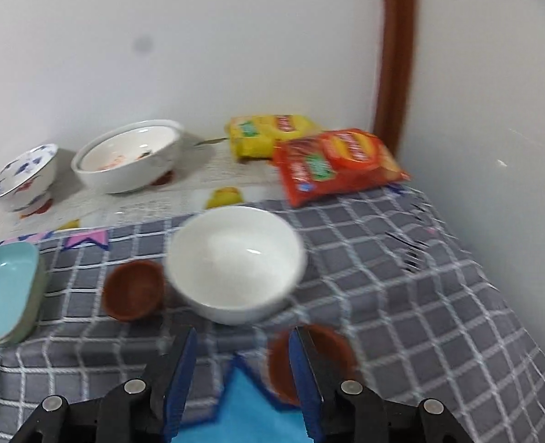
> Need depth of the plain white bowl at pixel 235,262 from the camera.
281 millimetres
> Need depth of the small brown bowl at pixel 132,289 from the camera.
261 millimetres
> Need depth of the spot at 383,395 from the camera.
193 millimetres
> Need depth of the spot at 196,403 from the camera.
187 millimetres
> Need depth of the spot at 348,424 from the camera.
61 millimetres
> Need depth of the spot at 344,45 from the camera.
499 millimetres
